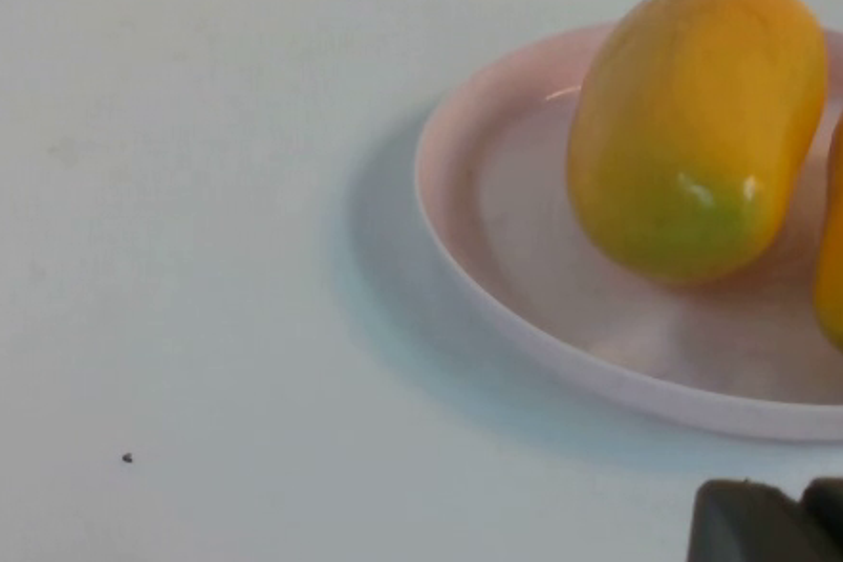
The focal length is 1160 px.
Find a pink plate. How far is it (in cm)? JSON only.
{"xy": [731, 356], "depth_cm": 30.6}
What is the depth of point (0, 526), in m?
0.27
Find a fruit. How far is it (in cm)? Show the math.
Location: (704, 86)
Edges: (583, 82), (801, 160)
Span in the image = sqrt((801 - 583)**2 + (160 - 82)**2) = 232 px
Real span ~ 6.3 cm
Depth = focal length * real span / span in the image = 1160 * 6.3 / 232 = 31.5 cm
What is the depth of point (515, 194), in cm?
36.1
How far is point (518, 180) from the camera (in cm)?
36.6
